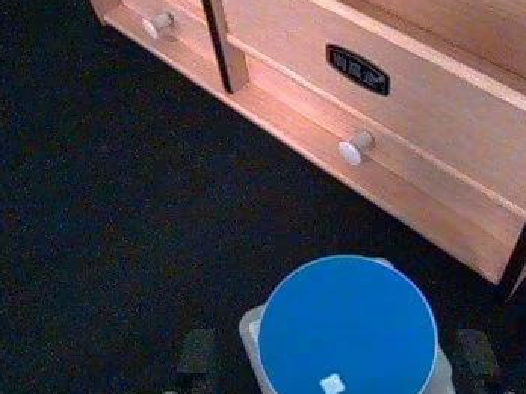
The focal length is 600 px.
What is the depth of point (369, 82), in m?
0.224
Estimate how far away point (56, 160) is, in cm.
29.6
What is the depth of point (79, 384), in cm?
23.0
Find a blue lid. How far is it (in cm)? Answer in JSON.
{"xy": [346, 337], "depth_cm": 17.2}
